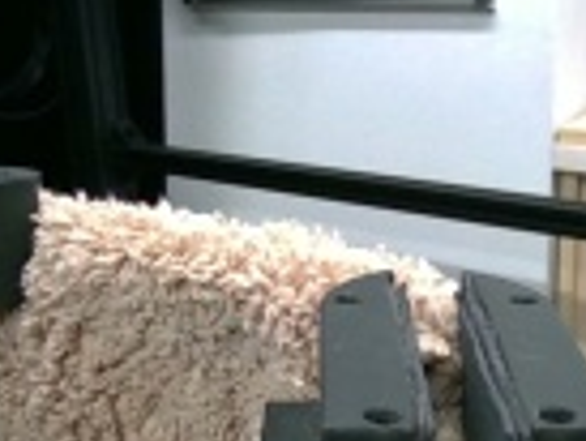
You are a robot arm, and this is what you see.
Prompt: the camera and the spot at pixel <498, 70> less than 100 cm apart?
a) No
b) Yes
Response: a

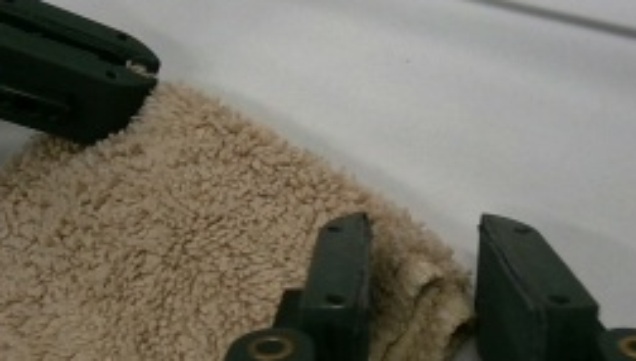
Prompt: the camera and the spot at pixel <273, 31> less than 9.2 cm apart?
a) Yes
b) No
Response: b

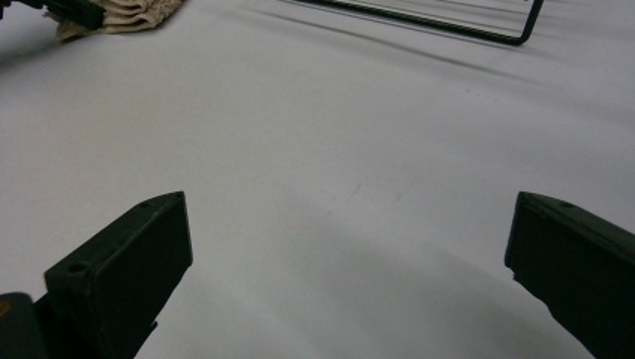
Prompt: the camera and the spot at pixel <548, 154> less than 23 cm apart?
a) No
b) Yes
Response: b

